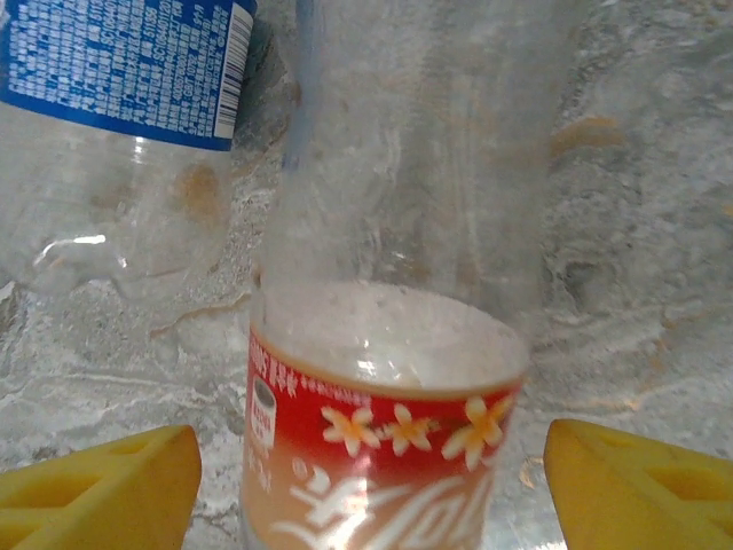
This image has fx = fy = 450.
Input: Roughly how far is the spot at (470, 238) from the red-labelled bottle at pixel (384, 447) in the actual scene?
Output: Approximately 2.6 inches.
Input: Roughly how far is the spot at (316, 160) from the blue-labelled bottle at pixel (126, 69) in the actual scene?
Output: Approximately 2.2 inches.
Input: Roughly how far is the spot at (545, 80) from the spot at (95, 107) in the actual scene?
Output: Approximately 4.2 inches.
